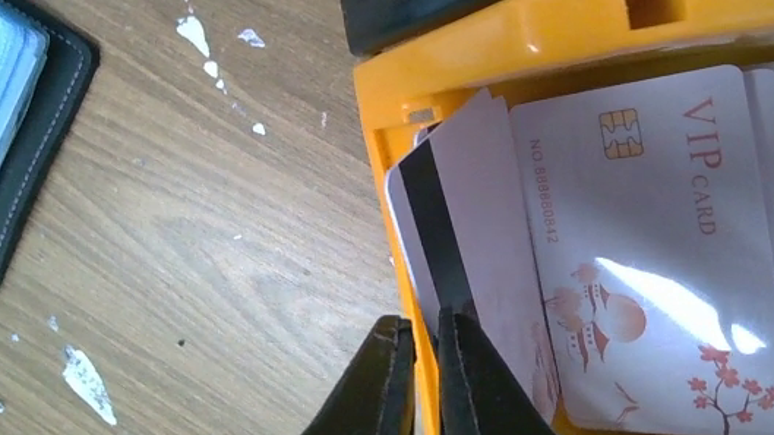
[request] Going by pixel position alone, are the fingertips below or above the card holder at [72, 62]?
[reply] Below.
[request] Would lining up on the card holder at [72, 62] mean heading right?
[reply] No.
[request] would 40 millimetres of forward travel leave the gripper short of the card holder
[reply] Yes.
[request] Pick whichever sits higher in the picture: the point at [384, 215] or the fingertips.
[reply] The point at [384, 215].
